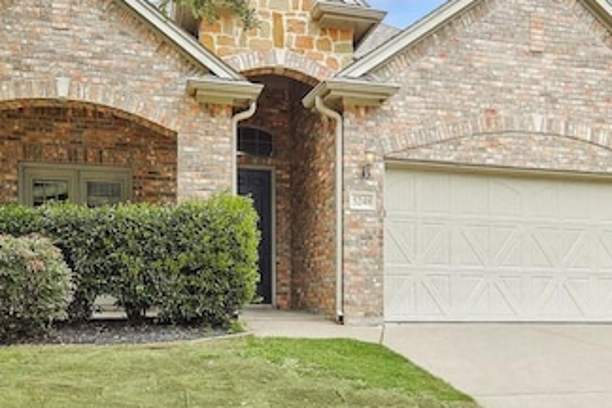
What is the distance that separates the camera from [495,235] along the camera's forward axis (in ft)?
36.9

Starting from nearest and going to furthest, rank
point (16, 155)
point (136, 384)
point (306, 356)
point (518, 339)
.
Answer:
point (136, 384), point (306, 356), point (518, 339), point (16, 155)

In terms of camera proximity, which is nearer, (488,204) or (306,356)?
(306,356)

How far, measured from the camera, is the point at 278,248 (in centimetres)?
1306

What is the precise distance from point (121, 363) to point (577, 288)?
25.8 ft

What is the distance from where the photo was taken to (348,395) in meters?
5.96

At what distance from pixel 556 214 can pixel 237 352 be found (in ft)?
21.1

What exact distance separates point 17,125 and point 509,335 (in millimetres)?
8262

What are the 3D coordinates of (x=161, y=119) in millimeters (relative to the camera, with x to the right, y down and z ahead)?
(-2139, -1250, 10019)

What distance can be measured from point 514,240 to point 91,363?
23.5 ft

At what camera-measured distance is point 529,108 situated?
1117 cm

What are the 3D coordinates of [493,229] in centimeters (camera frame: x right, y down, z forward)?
(302, 39, 1123)

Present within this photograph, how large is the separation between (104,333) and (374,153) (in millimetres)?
4697

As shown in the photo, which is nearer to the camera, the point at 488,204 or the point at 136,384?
the point at 136,384

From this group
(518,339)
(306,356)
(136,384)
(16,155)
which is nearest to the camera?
(136,384)

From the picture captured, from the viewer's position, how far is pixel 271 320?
10.8 meters

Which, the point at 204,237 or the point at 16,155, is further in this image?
the point at 16,155

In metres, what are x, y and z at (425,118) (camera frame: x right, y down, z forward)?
(1.88, -1.36, 10.73)

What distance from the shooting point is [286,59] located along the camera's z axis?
39.6 feet

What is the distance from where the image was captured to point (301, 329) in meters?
9.70

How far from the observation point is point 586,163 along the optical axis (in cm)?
1140

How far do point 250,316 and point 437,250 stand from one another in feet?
10.4

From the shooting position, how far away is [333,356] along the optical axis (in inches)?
298
